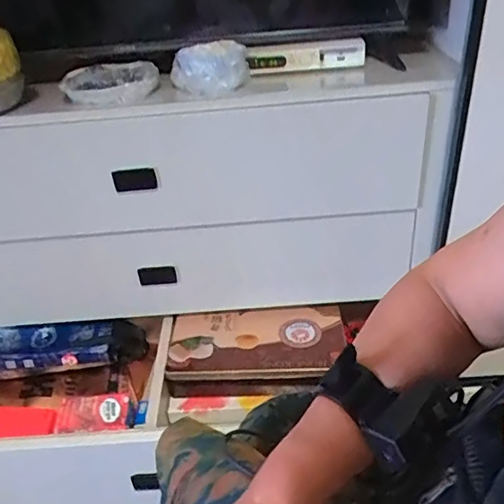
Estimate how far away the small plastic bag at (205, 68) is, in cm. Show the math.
Endpoints: (171, 68), (249, 68)
Actual size ≈ 12.3 cm
Size in the image = 249 - 171 = 78 px
Focal length ≈ 520 px
Distance = focal length * actual size / size in the image = 520 * 12.3 / 78 = 82.0 cm
